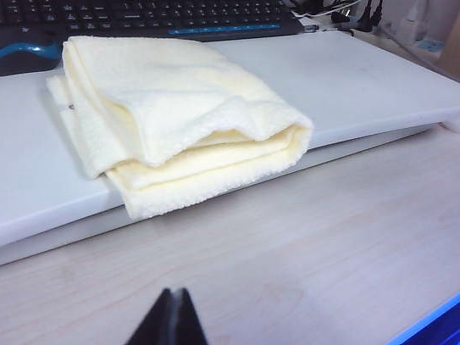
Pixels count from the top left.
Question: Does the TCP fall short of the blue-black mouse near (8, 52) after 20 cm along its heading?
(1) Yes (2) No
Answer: 1

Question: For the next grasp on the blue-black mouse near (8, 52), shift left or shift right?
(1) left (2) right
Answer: 1

